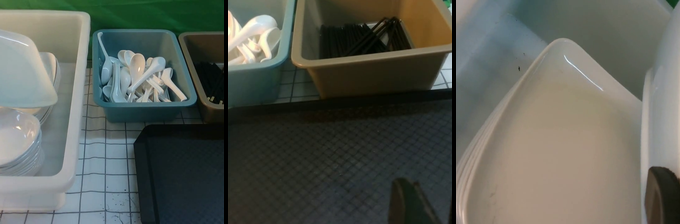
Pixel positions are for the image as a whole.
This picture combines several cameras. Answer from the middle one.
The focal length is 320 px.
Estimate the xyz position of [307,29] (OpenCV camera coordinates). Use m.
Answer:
(-0.057, -0.143, 0.556)

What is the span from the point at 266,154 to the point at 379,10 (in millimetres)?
427

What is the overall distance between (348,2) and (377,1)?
6.0 cm

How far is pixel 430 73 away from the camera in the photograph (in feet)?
1.539

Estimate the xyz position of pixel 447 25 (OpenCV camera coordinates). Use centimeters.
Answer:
(15.3, -12.4, 47.4)

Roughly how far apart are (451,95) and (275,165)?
273 mm

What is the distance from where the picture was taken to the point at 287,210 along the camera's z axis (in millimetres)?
366

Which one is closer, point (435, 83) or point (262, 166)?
point (262, 166)

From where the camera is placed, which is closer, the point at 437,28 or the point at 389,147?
the point at 389,147

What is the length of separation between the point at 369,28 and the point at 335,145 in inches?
13.33

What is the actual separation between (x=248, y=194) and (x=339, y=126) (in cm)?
16.0

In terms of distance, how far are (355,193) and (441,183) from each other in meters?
0.099

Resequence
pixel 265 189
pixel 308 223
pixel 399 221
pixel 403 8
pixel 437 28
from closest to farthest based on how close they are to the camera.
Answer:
pixel 399 221
pixel 308 223
pixel 265 189
pixel 437 28
pixel 403 8

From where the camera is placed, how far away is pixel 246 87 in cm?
48.0

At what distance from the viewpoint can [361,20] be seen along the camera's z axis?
0.713 meters

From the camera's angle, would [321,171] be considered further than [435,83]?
No

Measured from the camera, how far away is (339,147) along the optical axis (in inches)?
17.09

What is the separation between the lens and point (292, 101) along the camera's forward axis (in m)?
0.531

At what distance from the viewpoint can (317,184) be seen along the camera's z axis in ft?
1.281

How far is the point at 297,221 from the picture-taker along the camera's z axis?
35.4 centimetres

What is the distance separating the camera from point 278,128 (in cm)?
47.2

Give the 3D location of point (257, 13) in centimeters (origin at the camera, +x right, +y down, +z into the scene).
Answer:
(-18.0, -21.6, 69.4)

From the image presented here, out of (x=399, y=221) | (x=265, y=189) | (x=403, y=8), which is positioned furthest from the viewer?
(x=403, y=8)
